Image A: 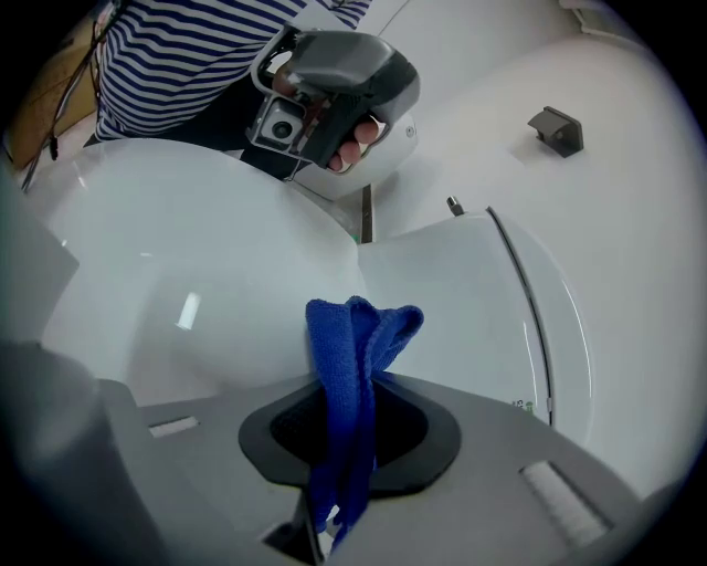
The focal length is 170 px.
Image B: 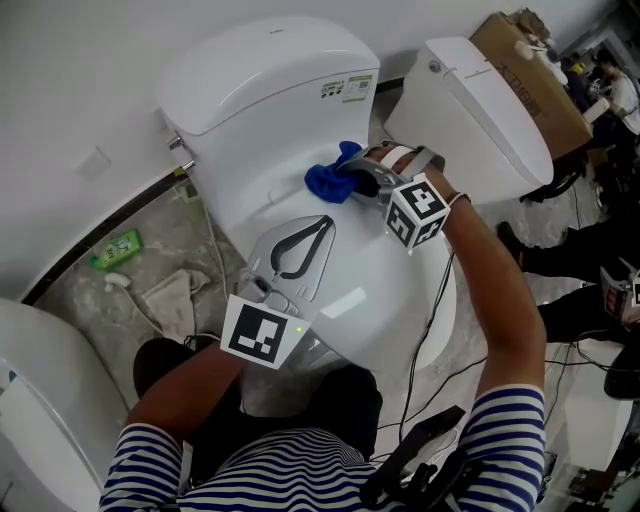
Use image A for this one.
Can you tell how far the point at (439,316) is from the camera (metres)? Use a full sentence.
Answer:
The camera is separated from the point at (439,316) by 0.185 m.
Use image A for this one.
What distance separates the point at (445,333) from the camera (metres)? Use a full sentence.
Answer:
The image puts the point at (445,333) at a depth of 0.174 m.
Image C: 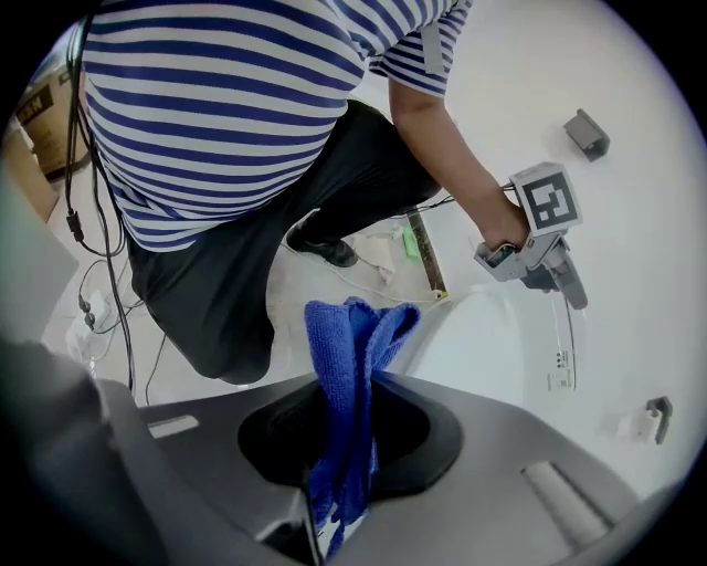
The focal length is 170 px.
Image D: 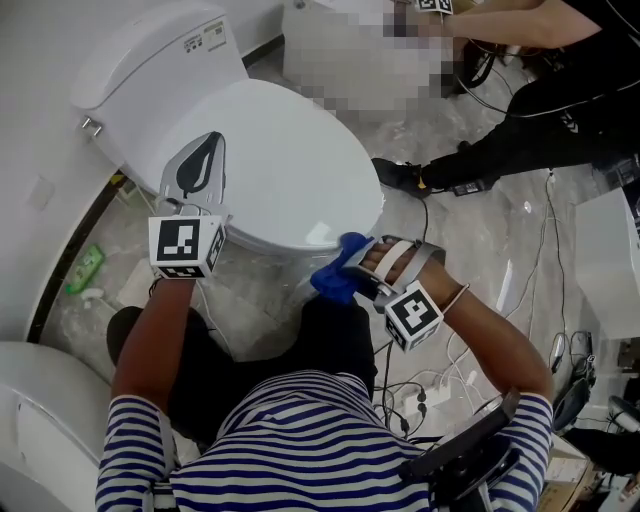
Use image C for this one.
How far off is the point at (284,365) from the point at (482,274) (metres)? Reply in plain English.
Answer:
Straight-line distance, the point at (482,274) to the point at (284,365): 0.903 m.
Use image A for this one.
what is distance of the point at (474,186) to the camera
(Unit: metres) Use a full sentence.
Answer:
The camera's distance to the point at (474,186) comes out to 0.529 m.
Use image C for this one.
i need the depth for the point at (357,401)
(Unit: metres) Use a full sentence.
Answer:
The image puts the point at (357,401) at a depth of 0.081 m.
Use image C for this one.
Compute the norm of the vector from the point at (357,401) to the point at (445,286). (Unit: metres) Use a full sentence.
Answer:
distance from the point at (357,401) to the point at (445,286) is roughly 0.918 m
